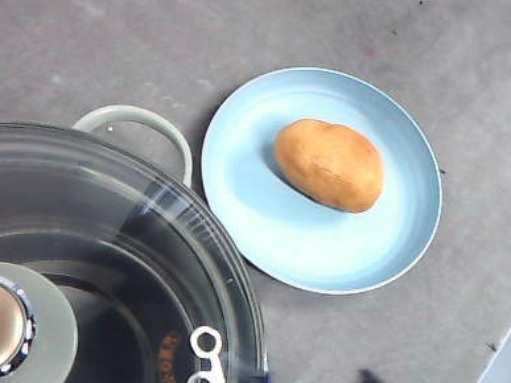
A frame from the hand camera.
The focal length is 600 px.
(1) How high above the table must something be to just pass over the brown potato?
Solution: ~57 millimetres
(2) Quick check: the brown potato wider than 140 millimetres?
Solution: no
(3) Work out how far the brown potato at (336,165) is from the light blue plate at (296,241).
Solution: ~69 millimetres
